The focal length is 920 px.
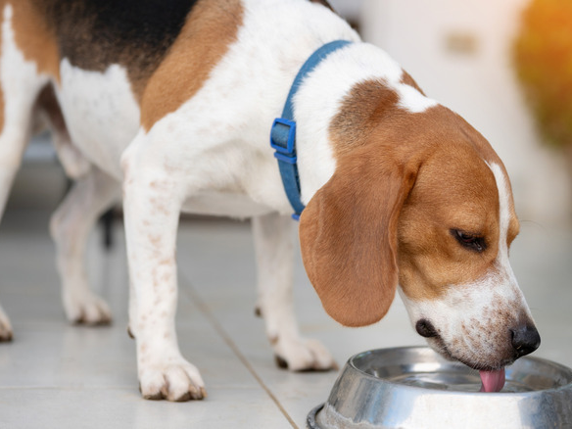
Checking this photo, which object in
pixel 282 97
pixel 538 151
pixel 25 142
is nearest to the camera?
pixel 282 97

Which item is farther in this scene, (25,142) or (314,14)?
(25,142)

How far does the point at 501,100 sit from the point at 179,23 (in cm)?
517

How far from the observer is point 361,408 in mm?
2078

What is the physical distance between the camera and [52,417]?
2275mm

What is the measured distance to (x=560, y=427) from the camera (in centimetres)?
199

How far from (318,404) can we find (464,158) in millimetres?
831

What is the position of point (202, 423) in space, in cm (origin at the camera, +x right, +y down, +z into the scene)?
(-21, 51, 226)

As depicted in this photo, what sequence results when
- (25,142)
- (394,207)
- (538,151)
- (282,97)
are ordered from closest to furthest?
1. (394,207)
2. (282,97)
3. (25,142)
4. (538,151)

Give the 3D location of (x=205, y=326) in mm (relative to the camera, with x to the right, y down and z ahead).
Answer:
(-307, 426, 3493)

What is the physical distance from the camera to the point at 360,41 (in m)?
2.58

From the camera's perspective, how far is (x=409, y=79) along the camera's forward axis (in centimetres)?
246

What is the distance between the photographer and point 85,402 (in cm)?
242

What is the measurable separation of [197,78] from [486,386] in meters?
1.12

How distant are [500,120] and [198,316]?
447 cm

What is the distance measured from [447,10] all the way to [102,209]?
4605mm

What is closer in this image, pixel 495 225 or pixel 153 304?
pixel 495 225

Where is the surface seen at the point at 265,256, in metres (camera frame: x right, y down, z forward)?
(-0.06, 0.13, 2.95)

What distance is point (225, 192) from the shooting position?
8.44ft

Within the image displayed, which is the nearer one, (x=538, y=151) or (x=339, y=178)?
(x=339, y=178)

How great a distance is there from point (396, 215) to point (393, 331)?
157cm

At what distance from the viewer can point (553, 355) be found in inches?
126

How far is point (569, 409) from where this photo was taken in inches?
79.2
